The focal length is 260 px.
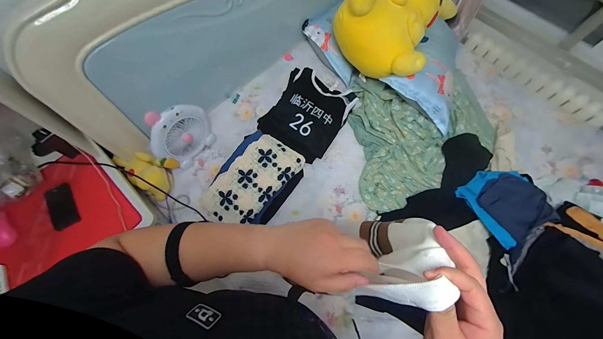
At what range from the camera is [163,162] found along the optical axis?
3.582 feet

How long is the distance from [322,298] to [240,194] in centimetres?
51.6

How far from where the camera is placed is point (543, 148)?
134.7cm

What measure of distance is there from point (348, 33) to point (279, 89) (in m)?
0.411

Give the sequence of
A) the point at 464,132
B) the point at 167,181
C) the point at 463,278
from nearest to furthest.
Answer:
1. the point at 463,278
2. the point at 167,181
3. the point at 464,132

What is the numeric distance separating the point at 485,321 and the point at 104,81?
47.37 inches

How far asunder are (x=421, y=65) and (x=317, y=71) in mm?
521

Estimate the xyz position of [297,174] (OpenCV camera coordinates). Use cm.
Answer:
(-1.8, 2.0, 107.4)

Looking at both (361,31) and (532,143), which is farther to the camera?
(532,143)

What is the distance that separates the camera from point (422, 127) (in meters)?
1.252

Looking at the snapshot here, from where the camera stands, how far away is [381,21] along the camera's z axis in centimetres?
108.1

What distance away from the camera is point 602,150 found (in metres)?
1.355

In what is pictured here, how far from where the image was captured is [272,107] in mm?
1299

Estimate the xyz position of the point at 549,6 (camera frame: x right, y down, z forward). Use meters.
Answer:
(1.641, -1.079, 1.716)

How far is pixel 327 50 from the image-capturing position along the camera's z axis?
135.5 centimetres

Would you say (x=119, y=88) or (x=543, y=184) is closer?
(x=119, y=88)

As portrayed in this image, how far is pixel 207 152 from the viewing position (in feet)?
3.970

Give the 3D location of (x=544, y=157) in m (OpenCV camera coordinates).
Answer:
(1.232, -0.062, 1.319)

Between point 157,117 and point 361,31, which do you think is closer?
point 157,117

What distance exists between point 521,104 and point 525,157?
348mm

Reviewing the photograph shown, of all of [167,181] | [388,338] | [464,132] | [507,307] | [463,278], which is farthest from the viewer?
[464,132]

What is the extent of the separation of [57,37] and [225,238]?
747 mm

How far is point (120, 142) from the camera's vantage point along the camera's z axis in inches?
49.26
